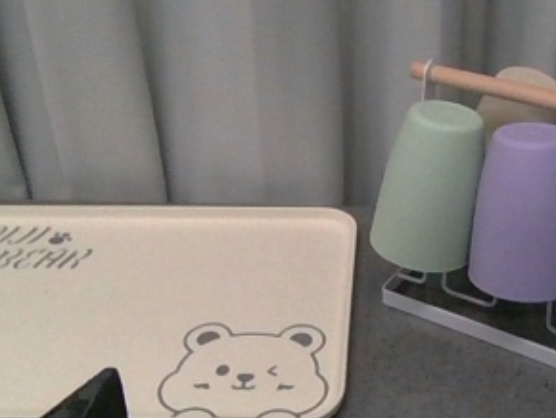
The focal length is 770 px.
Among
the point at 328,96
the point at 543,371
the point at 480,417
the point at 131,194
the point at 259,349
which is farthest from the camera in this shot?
the point at 131,194

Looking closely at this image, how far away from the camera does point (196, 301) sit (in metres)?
0.629

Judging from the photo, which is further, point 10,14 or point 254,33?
point 10,14

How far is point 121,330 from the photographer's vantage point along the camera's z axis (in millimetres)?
603

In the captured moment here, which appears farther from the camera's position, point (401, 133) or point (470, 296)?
point (470, 296)

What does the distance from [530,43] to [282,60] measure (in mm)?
220

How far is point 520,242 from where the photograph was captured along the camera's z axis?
486 mm

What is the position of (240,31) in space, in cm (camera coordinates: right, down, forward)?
(-3.1, -15.3, 66.9)

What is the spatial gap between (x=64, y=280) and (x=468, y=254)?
342 mm

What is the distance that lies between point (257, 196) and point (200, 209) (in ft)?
0.188

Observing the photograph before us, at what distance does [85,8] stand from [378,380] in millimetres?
401

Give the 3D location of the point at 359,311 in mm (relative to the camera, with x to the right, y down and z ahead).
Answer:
(65, 82, 604)

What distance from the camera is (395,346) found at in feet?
1.847

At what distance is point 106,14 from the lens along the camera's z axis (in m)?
0.679

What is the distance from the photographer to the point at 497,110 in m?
0.545

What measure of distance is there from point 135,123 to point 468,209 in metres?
0.350

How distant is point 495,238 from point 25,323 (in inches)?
14.52

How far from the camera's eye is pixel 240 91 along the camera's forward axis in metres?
0.701

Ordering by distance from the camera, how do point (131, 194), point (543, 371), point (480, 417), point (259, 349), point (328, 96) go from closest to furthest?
1. point (480, 417)
2. point (543, 371)
3. point (259, 349)
4. point (328, 96)
5. point (131, 194)

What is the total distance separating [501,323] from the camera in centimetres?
55.8

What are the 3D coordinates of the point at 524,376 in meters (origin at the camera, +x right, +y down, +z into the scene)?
(0.174, 0.119, 0.523)

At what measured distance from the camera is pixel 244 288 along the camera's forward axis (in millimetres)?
640

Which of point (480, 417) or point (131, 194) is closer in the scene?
point (480, 417)
